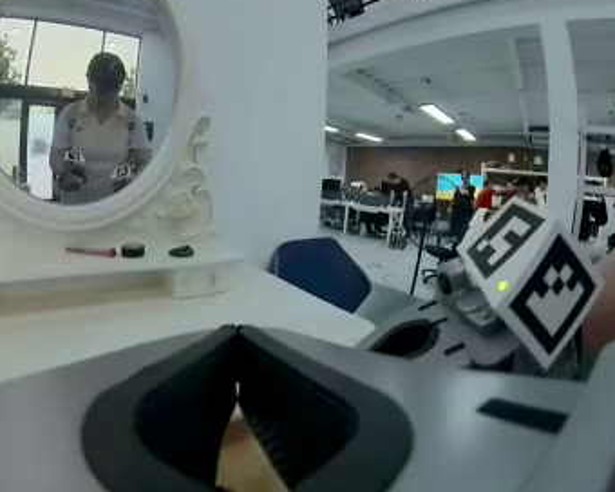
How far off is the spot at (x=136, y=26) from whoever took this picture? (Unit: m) 0.393
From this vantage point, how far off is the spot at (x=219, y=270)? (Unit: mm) 574
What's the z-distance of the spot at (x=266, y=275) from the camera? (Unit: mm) 727
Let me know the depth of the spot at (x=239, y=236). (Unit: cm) 75.6
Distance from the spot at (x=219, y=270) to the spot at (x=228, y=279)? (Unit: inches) 1.3
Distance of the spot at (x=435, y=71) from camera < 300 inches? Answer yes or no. Yes
